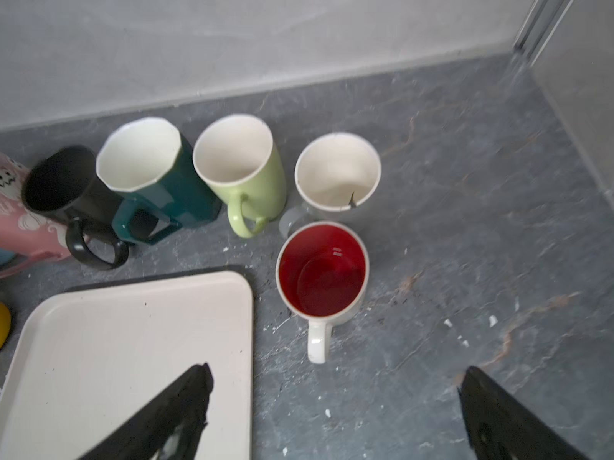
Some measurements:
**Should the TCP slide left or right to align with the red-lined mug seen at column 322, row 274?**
Left.

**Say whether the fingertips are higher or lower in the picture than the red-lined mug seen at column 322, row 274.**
Lower.

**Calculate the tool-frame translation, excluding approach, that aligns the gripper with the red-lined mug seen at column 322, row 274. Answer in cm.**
Left 1.2 cm, then down 9.3 cm.

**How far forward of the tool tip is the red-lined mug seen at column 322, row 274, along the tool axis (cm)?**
Around 18.7 cm.

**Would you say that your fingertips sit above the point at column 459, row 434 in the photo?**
Yes.

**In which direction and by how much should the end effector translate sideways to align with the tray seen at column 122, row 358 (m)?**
Left 0.234 m.

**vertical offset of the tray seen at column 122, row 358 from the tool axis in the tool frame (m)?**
Down 0.163 m.

